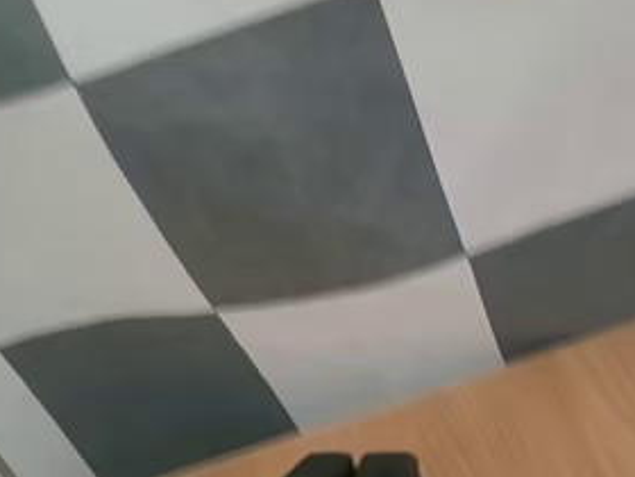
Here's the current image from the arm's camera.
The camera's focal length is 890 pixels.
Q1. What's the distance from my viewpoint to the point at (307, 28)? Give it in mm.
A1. 456

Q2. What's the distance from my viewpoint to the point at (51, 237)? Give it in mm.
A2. 510

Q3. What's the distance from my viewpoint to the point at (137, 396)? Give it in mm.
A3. 564

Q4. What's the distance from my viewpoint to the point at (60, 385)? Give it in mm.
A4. 566

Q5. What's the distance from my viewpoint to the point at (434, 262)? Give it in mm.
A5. 500

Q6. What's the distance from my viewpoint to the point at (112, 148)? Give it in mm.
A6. 480

